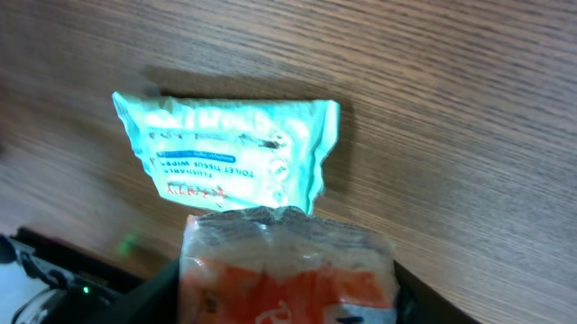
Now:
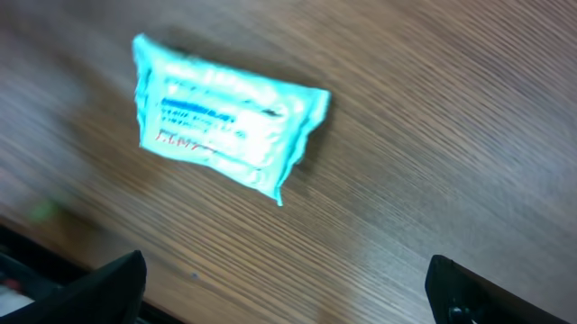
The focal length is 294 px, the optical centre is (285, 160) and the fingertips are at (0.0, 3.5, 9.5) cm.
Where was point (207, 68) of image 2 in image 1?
[186, 112]
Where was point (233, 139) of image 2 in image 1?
[240, 180]
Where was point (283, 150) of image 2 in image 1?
[298, 184]
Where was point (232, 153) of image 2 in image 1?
[243, 195]
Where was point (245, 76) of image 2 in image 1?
[230, 108]
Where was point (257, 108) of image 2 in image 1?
[254, 142]
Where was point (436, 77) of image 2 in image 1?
[501, 39]
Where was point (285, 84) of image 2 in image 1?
[279, 106]
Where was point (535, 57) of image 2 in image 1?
out of view
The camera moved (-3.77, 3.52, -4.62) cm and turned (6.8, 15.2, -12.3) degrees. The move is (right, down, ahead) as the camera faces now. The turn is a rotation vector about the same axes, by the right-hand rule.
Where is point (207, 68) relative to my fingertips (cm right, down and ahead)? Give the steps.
In image 1: (186, 112)
Lens distortion: small
Without the rotation = (186, 112) rotated by (-6.8, -15.2, 12.3) degrees = (103, 112)
Shift in x = 103 - 207 = -104 px
Pixels from centre = 103 - 285 = -182 px
Depth = (focal length × move right - pixels from centre × move ahead) / shift = (294 × (-3.77) - (-182) × (-4.62)) / (-104) = (-1108.38 - 840.84) / (-104) = -1949.22 / (-104) = 18.7 cm
Right of the camera = (x - centre x) × depth / focal length = (207 - 285) × 18.7 / 294 = -5.0 cm
Down from the camera = (y - centre y) × depth / focal length = (68 - 160) × 18.7 / 294 = -5.9 cm
Offset = (right, down, depth) - fingertips = (-5.0, -5.9, 18.7) - (0.0, 3.5, 9.5) = (-5.0, -9.4, 9.2) cm
Would closing now pinch that exact spot? no
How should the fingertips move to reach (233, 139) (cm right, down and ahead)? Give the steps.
In image 1: (240, 180)
Lens distortion: small
Without the rotation = (240, 180) rotated by (-6.8, -15.2, 12.3) degrees = (146, 199)
Shift in x = 146 - 233 = -87 px
Pixels from centre = 146 - 285 = -139 px
Depth = (focal length × move right - pixels from centre × move ahead) / shift = (294 × (-3.77) - (-139) × (-4.62)) / (-87) = (-1108.38 - 642.18) / (-87) = -1750.56 / (-87) = 20.1 cm
Right of the camera = (x - centre x) × depth / focal length = (233 - 285) × 20.1 / 294 = -3.6 cm
Down from the camera = (y - centre y) × depth / focal length = (139 - 160) × 20.1 / 294 = -1.4 cm
Offset = (right, down, depth) - fingertips = (-3.6, -1.4, 20.1) - (0.0, 3.5, 9.5) = (-3.6, -4.9, 10.6) cm
Would closing now pinch that exact spot? no
